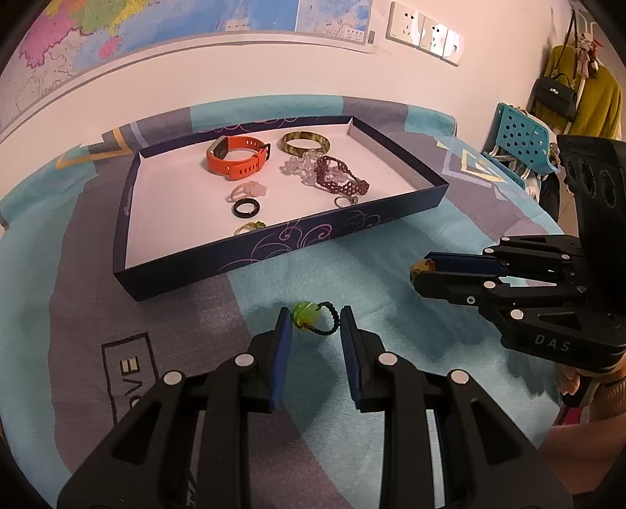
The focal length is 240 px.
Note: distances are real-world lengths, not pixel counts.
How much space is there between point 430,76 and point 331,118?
1.106 ft

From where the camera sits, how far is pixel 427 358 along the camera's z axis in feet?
0.43

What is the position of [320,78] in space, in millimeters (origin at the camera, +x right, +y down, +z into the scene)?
(10, -293, 328)

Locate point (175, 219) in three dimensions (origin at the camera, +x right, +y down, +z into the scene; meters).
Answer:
(-0.117, -0.028, 0.177)

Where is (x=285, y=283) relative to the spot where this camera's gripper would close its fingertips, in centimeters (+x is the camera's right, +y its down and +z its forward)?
(-1.8, -1.5, 2.5)

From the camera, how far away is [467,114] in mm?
524

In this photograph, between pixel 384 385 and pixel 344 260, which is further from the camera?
pixel 344 260

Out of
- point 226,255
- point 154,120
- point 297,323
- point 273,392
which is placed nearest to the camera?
point 273,392

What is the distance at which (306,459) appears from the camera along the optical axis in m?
0.09

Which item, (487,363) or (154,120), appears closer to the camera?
(487,363)

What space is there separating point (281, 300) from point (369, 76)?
435mm

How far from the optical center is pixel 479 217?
0.793 feet

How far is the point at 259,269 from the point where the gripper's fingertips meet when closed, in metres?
0.05

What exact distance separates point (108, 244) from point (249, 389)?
0.605 ft

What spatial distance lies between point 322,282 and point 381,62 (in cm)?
43.9

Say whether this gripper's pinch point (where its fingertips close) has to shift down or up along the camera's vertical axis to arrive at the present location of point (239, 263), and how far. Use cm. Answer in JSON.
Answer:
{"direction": "up", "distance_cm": 2.8}

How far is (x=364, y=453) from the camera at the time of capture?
9.1 cm

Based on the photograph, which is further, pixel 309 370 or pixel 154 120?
pixel 154 120

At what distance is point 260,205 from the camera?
7.84 inches

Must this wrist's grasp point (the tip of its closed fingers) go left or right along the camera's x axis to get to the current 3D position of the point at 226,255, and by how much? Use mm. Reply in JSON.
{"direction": "left", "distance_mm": 54}

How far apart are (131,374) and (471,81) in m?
0.85

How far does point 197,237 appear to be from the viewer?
16.8cm

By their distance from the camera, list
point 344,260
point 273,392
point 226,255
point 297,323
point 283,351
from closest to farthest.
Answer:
point 273,392 < point 283,351 < point 297,323 < point 226,255 < point 344,260

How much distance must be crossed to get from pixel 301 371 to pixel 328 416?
0.03 metres

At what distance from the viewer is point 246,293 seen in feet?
0.48

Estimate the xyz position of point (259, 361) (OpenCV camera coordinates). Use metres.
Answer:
(-0.020, 0.040, 0.080)

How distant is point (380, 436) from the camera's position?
0.10m
